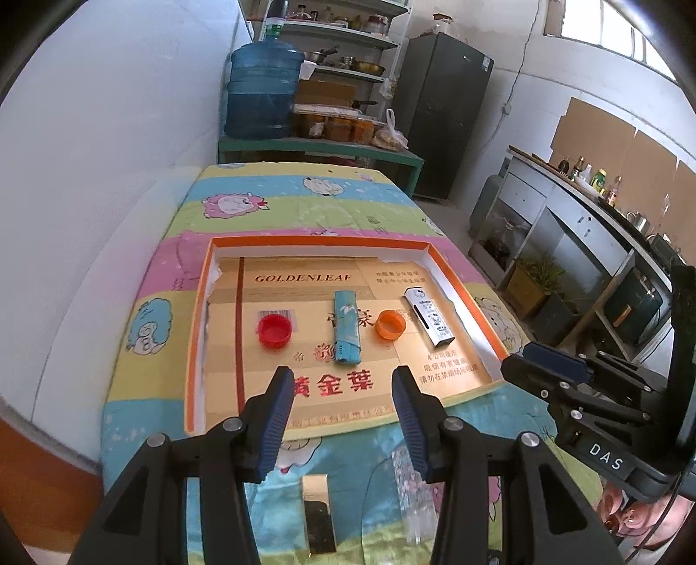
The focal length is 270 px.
distance camera the gold-and-black box @ (x=319, y=522)
Report lengths in cm.

Approximately 13.0 cm

Which is closer to the camera if you compare the striped cartoon-sheep cloth @ (x=300, y=208) and the shallow orange-rimmed tray @ (x=195, y=330)?

The shallow orange-rimmed tray

Can you tell if the point at (x=547, y=242) is closer to the camera than the point at (x=438, y=470)?

No

What's the distance from my viewpoint to the point at (x=142, y=390)? Report lengths in cm.

Approximately 17.3 cm

delta depth the point at (x=331, y=449) vs the point at (x=173, y=446)? Report lengths in cm.

Approximately 11.5 cm

